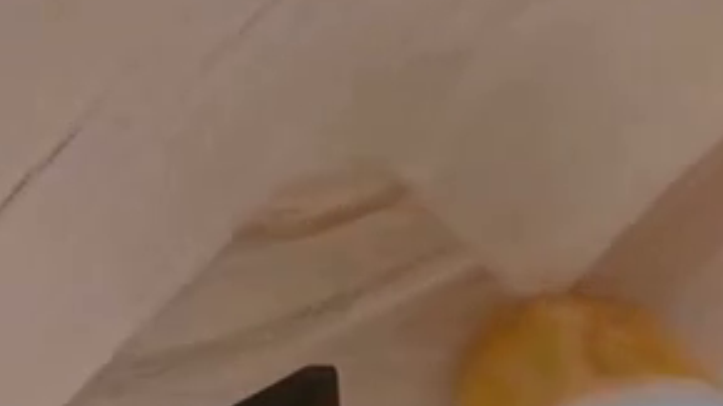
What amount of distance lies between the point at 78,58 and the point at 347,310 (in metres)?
0.06

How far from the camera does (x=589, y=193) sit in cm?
13.7

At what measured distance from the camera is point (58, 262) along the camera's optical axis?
14.6cm

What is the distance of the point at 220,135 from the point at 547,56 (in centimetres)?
5.6

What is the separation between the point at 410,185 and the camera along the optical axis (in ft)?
0.46

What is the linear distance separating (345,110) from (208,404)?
5.7cm

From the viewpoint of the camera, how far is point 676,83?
134mm

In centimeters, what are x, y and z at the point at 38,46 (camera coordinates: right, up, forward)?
(-5.1, 2.5, 14.3)

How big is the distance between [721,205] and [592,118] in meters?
0.03

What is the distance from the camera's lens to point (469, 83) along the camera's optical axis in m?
0.14

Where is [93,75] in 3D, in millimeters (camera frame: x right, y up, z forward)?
(-42, 20, 142)

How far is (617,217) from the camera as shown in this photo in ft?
0.45

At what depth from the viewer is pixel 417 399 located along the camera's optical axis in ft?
0.47

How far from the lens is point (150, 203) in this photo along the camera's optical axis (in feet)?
0.47

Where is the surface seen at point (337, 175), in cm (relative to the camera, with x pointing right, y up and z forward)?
(-0.3, 0.4, 14.1)

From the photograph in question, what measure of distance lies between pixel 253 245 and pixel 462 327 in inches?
1.52

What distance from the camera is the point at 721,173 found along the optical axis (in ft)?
0.44
